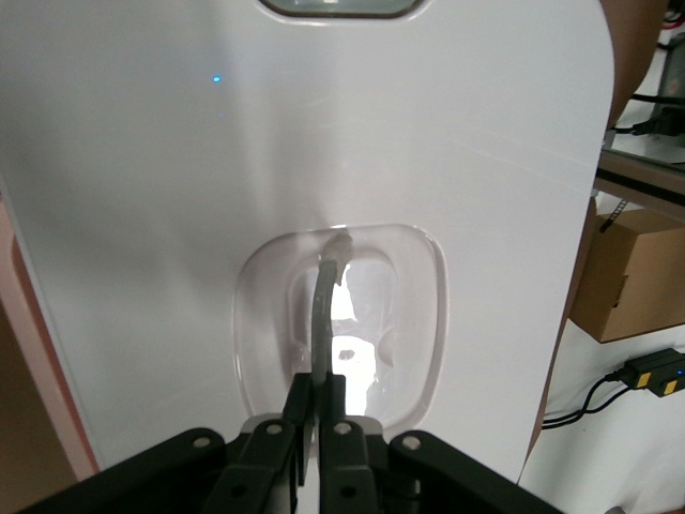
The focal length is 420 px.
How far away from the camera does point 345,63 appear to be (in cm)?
16.5

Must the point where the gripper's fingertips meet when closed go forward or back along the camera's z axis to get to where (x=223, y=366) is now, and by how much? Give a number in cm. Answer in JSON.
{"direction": "forward", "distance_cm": 3.9}

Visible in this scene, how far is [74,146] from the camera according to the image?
0.16 metres

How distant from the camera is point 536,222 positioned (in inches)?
8.31

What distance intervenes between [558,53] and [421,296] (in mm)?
126

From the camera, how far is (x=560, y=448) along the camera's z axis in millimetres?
803

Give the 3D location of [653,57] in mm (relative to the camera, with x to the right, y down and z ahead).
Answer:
(348, -231, 466)

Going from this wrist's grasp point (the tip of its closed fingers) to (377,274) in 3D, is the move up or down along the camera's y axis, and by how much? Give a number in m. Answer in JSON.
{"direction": "up", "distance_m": 0.056}

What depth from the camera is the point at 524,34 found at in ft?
0.57

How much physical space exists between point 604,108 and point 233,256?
0.598 ft

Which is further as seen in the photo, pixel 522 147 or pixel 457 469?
pixel 522 147

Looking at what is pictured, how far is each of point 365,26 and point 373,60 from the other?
0.50 inches

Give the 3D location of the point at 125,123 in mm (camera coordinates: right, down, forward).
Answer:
(-84, -53, 157)

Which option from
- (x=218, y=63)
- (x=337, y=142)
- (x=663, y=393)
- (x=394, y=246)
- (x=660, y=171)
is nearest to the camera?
(x=218, y=63)

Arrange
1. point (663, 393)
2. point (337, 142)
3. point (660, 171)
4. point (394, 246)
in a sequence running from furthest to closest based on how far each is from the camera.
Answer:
point (663, 393), point (660, 171), point (394, 246), point (337, 142)

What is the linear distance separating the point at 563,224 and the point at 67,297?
0.23 metres

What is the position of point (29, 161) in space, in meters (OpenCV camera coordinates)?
(-0.117, -0.037, 0.152)

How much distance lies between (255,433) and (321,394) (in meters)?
0.03

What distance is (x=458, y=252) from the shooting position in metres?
0.21

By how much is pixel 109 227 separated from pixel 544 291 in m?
0.21

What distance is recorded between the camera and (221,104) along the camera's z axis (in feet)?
0.53

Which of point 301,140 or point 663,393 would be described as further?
point 663,393

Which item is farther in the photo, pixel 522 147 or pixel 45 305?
pixel 522 147

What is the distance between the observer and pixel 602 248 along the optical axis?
1.751ft

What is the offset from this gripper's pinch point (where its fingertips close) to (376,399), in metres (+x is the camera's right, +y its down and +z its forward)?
(0.027, 0.011, 0.056)

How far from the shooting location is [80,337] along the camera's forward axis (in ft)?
0.60

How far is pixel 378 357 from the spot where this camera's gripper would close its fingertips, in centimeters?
6.2
